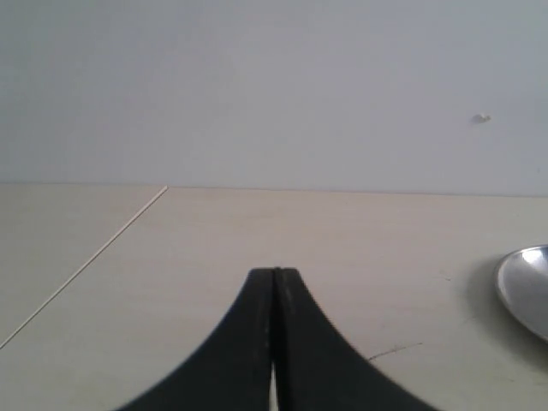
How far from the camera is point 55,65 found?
2.196 feet

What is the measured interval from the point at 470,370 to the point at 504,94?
0.40 meters

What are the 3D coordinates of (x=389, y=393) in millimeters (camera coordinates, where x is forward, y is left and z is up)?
(63, -17, -31)

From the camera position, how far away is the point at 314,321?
3.44 inches

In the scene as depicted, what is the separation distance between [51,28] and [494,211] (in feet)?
2.32

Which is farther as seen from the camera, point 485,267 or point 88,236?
point 88,236

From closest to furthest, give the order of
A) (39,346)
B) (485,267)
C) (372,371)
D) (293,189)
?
1. (372,371)
2. (39,346)
3. (485,267)
4. (293,189)

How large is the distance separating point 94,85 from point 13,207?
0.26m

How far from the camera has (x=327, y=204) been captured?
664mm

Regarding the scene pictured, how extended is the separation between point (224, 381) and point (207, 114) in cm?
63.1

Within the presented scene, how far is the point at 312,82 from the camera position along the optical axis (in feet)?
2.04

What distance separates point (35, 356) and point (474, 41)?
62.6 cm

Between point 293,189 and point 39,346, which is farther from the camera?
point 293,189

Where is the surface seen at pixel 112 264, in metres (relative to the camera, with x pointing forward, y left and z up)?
(0.540, 0.203, -0.099)

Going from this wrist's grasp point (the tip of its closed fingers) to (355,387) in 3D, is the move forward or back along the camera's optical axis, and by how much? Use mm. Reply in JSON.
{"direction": "back", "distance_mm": 55}

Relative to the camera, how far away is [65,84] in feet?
2.24

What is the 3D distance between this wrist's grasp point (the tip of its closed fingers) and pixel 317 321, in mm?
33

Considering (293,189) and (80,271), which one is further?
(293,189)

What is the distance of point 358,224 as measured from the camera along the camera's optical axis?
59.9 cm

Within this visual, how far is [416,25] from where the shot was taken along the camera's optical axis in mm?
565

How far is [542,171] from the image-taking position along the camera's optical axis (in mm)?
637

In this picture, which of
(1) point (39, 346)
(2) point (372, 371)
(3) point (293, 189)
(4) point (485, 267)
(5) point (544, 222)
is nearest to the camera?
(2) point (372, 371)

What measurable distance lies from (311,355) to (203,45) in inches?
23.77

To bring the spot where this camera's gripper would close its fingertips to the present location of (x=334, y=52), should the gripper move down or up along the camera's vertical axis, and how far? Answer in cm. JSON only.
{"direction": "up", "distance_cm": 22.1}

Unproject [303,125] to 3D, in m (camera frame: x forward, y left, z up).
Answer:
(0.658, -0.049, 0.095)

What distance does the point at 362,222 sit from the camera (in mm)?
606

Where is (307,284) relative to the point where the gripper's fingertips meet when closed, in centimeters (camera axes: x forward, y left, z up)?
(35.8, -3.8, -8.0)
